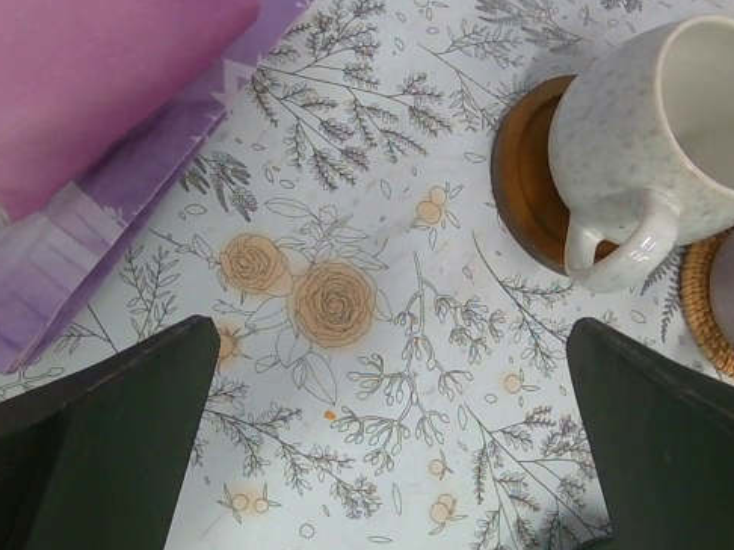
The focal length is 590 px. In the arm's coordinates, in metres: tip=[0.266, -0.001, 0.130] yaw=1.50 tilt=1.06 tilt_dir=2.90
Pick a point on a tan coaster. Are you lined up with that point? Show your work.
Tan coaster: at (695, 274)
Where the gripper would land if lowered vertically: (319, 342)
Error right in the image ≈ 0.204 m
Error up in the image ≈ 0.038 m
Image right, in the arm's axes = (cos(yaw), sin(yaw)) = (cos(1.50), sin(1.50)) = (0.071, 0.997)
Image up, in the arm's axes = (-sin(yaw), cos(yaw)) = (-0.997, 0.071)
Move = error right × image right + error up × image up = 0.204 × (0.071, 0.997) + 0.038 × (-0.997, 0.071) = (-0.023, 0.206) m
Goal = tip + move = (0.266, -0.001) + (-0.023, 0.206) = (0.243, 0.205) m
Distance to move = √((-0.023)² + 0.206²) = 0.207 m
Lined up (within 0.02 m)? 0.207 ≥ 0.02, so no
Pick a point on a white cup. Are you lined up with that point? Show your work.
White cup: at (659, 160)
Where the gripper would land if lowered vertically: (319, 342)
Error right in the image ≈ 0.115 m
Error up in the image ≈ 0.067 m
Image right, in the arm's axes = (cos(yaw), sin(yaw)) = (cos(1.50), sin(1.50)) = (0.071, 0.997)
Image up, in the arm's axes = (-sin(yaw), cos(yaw)) = (-0.997, 0.071)
Move = error right × image right + error up × image up = 0.115 × (0.071, 0.997) + 0.067 × (-0.997, 0.071) = (-0.059, 0.119) m
Goal = tip + move = (0.266, -0.001) + (-0.059, 0.119) = (0.207, 0.118) m
Distance to move = √((-0.059)² + 0.119²) = 0.133 m
Lined up (within 0.02 m)? 0.133 ≥ 0.02, so no
